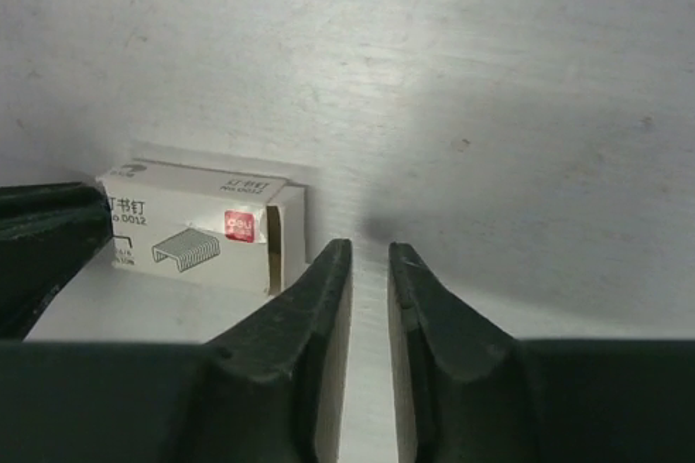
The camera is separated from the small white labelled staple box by 15.4 cm.
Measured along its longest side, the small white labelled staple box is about 5.6 cm.
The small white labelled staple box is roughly 3.3 cm across.
